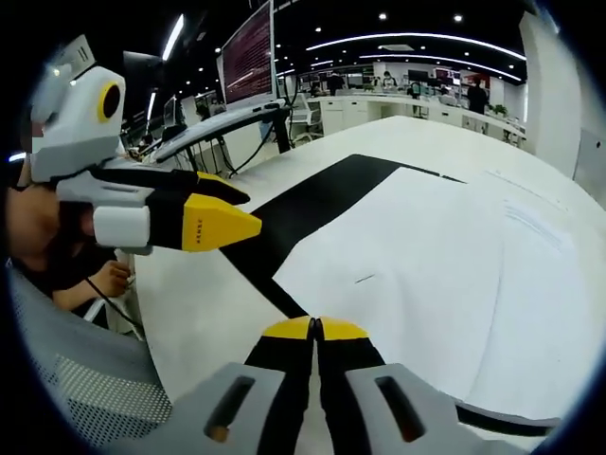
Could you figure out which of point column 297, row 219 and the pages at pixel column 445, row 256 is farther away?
point column 297, row 219
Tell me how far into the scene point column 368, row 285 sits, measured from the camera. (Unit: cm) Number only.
14.5
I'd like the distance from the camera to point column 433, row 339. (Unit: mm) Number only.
98
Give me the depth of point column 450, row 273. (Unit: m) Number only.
0.134
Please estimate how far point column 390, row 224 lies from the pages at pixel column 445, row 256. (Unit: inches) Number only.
2.7
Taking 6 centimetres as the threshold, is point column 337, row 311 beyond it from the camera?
yes
